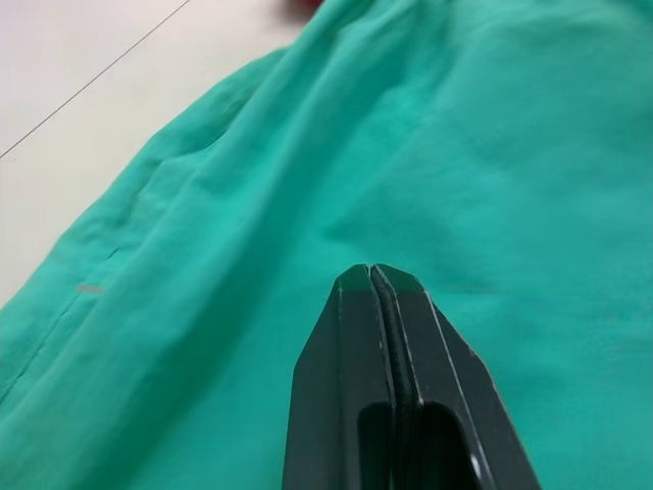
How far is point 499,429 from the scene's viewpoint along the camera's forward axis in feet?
0.179

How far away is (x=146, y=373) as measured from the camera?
91 mm

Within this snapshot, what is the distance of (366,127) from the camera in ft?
0.449

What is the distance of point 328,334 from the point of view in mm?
68

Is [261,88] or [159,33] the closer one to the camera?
[261,88]

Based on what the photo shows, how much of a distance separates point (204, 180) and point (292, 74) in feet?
0.172

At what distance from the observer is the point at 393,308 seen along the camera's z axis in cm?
7.0

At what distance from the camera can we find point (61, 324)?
11.6 centimetres

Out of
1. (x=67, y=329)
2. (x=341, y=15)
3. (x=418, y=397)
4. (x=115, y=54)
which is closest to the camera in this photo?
(x=418, y=397)

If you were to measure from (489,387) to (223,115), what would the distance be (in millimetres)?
137

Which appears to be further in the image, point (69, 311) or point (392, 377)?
point (69, 311)

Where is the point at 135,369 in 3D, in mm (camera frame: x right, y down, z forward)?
(-44, 29, 92)

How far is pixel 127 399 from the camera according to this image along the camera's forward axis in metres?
0.089

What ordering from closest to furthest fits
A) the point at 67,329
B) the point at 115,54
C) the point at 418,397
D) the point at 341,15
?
the point at 418,397, the point at 67,329, the point at 341,15, the point at 115,54

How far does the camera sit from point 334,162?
0.131 metres

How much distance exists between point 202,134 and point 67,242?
6.2 centimetres

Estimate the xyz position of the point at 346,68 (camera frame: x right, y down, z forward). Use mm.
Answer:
(7, -62, 142)

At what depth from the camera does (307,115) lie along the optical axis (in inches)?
5.28

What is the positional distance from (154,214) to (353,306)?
0.094m

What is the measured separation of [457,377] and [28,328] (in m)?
0.124

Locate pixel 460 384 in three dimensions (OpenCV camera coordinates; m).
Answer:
(0.020, 0.021, 0.059)

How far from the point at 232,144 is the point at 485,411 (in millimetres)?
115

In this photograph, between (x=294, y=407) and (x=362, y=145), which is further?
(x=362, y=145)
